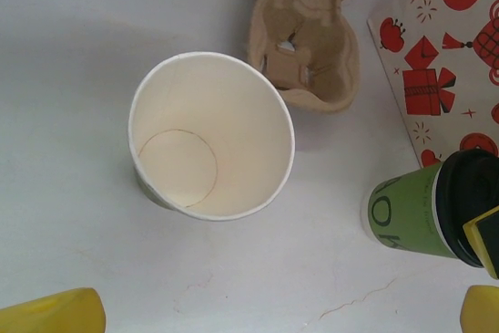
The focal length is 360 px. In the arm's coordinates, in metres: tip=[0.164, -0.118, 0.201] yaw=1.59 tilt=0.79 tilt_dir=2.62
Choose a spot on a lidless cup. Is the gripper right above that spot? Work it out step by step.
Lidless cup: at (211, 136)
Going straight down, the gripper lands at: (161, 268)
Offset right in the image ≈ 0.029 m
Offset up in the image ≈ 0.097 m
Image right, in the arm's axes = (cos(yaw), sin(yaw)) = (cos(1.59), sin(1.59)) = (-0.019, 1.000)
Image up, in the arm's axes = (-sin(yaw), cos(yaw)) = (-1.000, -0.019)
Move = offset right * image right + offset up * image up = 0.029 * (-0.019, 1.000) + 0.097 * (-1.000, -0.019) = (-0.098, 0.027) m
New position = tip + move = (0.164, -0.118) + (-0.098, 0.027) = (0.066, -0.091) m
Length of the move = sqrt((-0.098)^2 + 0.027^2) = 0.102 m
Lined up (within 0.02 m)? 0.102 >= 0.02, so no
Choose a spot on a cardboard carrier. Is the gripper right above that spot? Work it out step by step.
Cardboard carrier: at (302, 31)
Going straight down, the gripper lands at: (161, 268)
Offset right in the image ≈ 0.110 m
Offset up in the image ≈ 0.206 m
Image right, in the arm's axes = (cos(yaw), sin(yaw)) = (cos(1.59), sin(1.59)) = (-0.019, 1.000)
Image up, in the arm's axes = (-sin(yaw), cos(yaw)) = (-1.000, -0.019)
Move = offset right * image right + offset up * image up = 0.110 * (-0.019, 1.000) + 0.206 * (-1.000, -0.019) = (-0.208, 0.106) m
New position = tip + move = (0.164, -0.118) + (-0.208, 0.106) = (-0.044, -0.012) m
Length of the move = sqrt((-0.208)^2 + 0.106^2) = 0.233 m
Lined up (within 0.02 m)? 0.233 >= 0.02, so no
